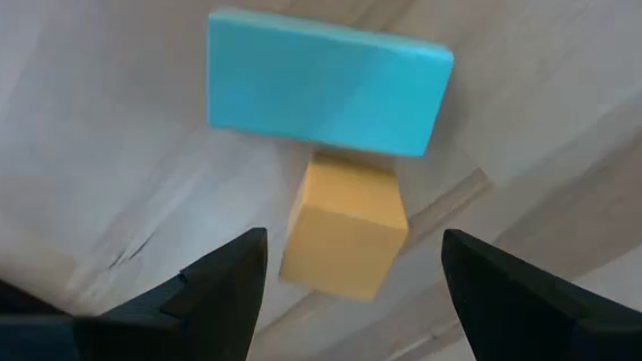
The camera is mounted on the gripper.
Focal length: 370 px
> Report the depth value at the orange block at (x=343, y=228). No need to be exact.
10 centimeters
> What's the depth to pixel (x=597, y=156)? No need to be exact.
11 centimeters
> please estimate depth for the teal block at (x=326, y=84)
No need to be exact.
9 centimeters
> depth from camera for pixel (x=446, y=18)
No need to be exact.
9 centimeters
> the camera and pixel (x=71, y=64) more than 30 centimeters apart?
nope
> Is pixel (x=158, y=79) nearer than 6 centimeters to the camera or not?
nope
